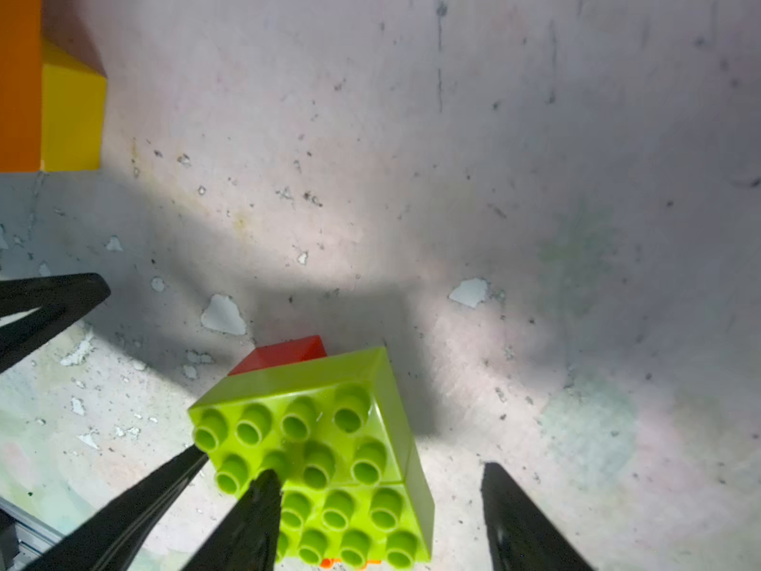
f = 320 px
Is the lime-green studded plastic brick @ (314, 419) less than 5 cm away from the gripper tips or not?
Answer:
yes
